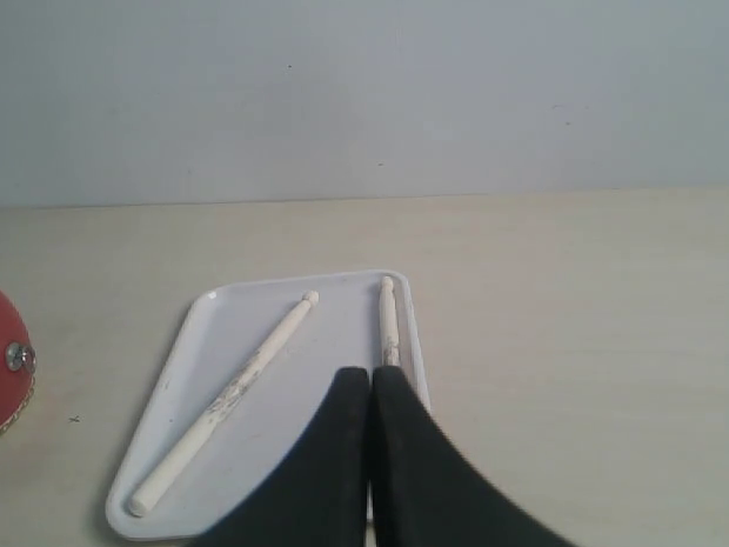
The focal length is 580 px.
Prompt: Which is closer: the point at 509,22, the point at 226,395? Format: JSON
Response: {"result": "point at 226,395"}

Prompt: Given the point at 315,534 and the point at 508,139, return the one closer to the camera. Format: JSON
Response: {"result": "point at 315,534"}

Prompt: Need the camera-distance difference: the point at 586,317 minus the point at 146,518. Give it in m. Format: JSON
Response: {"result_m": 0.124}

Prompt: Judging from the image, how far is the point at 146,518 from the point at 508,139? Give it in m. Format: JSON
Response: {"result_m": 0.499}

Prompt: How far does the point at 691,452 lie from the point of view of this shot? Give it in m. Format: JSON
Response: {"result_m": 0.349}

Prompt: Please give distance of the point at 226,395 from the point at 509,22. Give it in m. Format: JSON
Response: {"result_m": 0.436}

